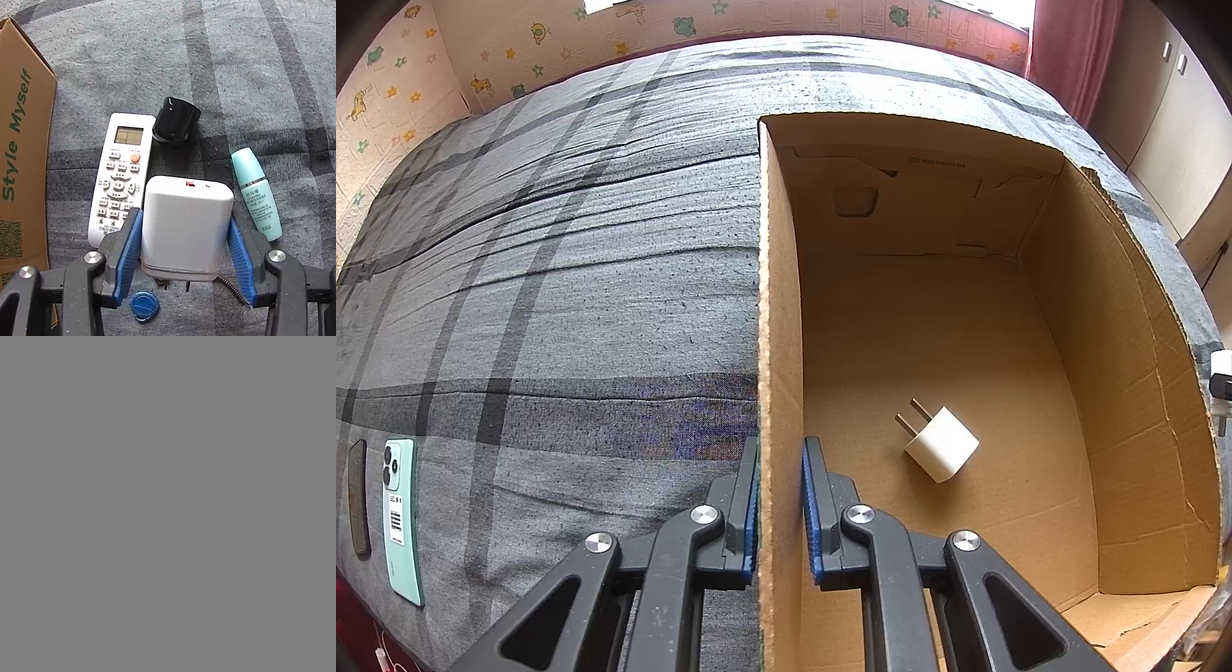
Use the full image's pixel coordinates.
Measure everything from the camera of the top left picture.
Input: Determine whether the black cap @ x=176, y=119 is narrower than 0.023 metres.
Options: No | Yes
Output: No
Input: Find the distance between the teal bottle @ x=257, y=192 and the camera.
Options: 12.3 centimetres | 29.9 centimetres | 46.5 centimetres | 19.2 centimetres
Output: 19.2 centimetres
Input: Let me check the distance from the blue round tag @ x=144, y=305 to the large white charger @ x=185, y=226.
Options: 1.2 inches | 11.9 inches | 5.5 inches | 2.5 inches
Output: 5.5 inches
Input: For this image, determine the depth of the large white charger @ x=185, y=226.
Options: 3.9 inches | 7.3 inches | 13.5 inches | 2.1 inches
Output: 3.9 inches
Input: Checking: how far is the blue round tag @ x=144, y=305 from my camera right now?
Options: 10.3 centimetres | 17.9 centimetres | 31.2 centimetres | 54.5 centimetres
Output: 17.9 centimetres
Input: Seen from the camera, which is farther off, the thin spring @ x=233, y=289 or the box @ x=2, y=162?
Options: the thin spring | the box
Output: the thin spring
